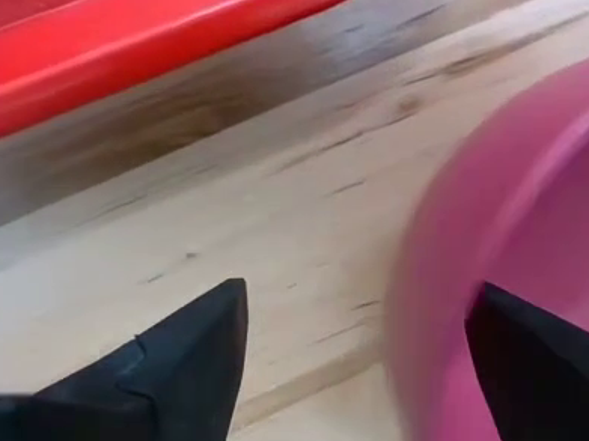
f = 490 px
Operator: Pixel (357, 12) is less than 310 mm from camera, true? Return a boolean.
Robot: True
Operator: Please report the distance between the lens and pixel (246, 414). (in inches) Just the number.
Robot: 6.8
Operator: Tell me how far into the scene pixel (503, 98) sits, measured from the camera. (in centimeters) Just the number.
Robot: 15.7
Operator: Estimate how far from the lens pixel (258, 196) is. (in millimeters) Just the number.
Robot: 149
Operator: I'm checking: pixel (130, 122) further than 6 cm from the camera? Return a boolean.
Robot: True
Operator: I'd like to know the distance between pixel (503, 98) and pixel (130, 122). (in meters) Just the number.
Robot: 0.117
